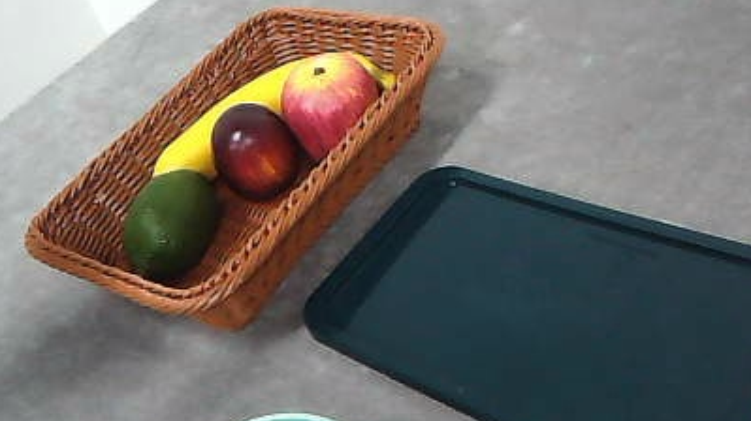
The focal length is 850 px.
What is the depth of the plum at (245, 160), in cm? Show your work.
True span ≈ 5.9 cm
Endpoints: (224, 182), (283, 123)
Span in pixels = √((283 - 224)² + (182 - 123)²) = 83 px
Distance from the camera = focal length · true span / span in pixels = 850 · 5.9 / 83 = 60.4 cm
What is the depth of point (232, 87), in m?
0.70
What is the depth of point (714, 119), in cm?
56.8
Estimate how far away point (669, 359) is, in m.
0.45
